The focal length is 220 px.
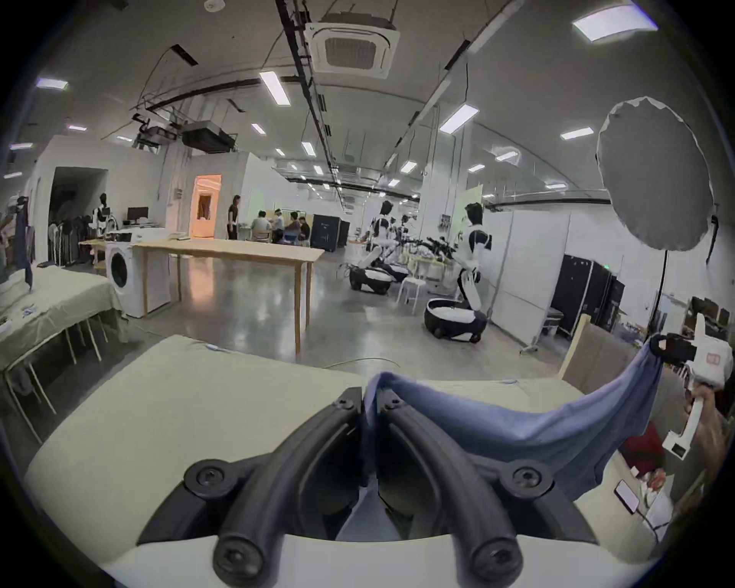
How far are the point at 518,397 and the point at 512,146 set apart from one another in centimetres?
816.7

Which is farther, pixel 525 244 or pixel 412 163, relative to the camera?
pixel 412 163

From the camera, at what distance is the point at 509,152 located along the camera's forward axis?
212.31 inches

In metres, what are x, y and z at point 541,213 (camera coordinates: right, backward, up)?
(2.235, -2.082, 1.044)

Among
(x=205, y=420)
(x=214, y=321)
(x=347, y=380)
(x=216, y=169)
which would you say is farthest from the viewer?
(x=216, y=169)

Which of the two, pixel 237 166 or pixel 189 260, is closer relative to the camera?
pixel 189 260

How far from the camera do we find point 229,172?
4.940 metres

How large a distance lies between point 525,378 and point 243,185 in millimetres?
7358

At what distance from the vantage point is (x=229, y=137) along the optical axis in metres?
4.424

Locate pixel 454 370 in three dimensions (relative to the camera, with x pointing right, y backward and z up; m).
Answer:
(0.745, -1.704, -0.654)

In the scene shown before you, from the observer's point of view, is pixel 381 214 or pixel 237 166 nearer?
pixel 381 214

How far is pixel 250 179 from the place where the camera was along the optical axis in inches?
212.55

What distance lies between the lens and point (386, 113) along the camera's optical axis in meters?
5.273

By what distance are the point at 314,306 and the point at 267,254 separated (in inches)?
54.36

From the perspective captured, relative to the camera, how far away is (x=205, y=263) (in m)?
3.930

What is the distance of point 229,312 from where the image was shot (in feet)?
6.746

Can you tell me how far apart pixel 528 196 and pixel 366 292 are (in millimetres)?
8437

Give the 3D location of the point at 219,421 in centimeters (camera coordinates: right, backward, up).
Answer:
(-38.9, -42.3, -33.4)

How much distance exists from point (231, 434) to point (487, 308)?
3525mm

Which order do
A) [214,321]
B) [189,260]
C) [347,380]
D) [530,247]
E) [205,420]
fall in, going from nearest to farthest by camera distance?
[205,420] < [347,380] < [214,321] < [530,247] < [189,260]

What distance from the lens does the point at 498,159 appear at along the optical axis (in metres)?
5.718

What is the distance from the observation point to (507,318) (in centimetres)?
267.4

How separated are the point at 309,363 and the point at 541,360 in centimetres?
259.6
